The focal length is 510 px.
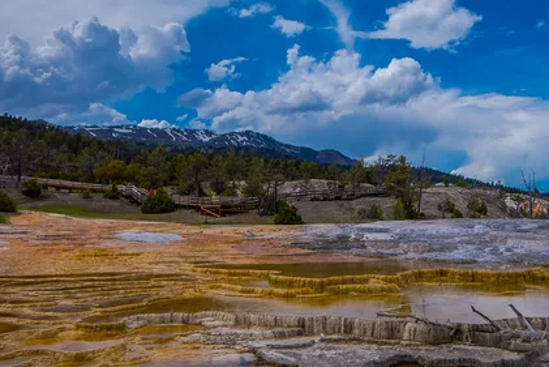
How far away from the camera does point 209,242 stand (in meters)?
27.3

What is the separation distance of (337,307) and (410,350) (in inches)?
139

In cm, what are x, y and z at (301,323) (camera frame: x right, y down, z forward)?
(54, 273, 995)

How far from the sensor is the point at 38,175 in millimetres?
63898

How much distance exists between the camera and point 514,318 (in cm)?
964

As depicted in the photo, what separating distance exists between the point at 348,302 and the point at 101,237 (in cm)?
1990

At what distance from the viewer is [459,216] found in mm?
52010

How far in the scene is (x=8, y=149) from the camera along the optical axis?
68358 mm

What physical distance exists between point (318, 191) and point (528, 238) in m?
39.6

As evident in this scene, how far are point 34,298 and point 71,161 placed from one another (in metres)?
70.3

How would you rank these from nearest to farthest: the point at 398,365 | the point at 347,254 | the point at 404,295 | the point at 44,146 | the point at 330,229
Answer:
the point at 398,365
the point at 404,295
the point at 347,254
the point at 330,229
the point at 44,146

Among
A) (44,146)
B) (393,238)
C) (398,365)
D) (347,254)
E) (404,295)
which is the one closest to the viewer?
(398,365)

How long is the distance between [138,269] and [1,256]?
5.93 m

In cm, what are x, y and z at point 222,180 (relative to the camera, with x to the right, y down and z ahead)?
(-646, -29, 6469)

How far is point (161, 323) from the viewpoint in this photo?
10.5 metres

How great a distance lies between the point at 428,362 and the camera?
760 cm

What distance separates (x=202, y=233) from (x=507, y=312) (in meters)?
23.6

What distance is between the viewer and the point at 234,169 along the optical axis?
78373 millimetres

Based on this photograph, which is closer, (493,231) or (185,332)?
(185,332)

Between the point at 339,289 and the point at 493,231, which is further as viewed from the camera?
the point at 493,231

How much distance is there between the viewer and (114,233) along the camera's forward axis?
30.9 meters

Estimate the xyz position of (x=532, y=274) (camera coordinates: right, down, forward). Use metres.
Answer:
(8.24, 2.92, 15.83)

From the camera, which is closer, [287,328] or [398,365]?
[398,365]
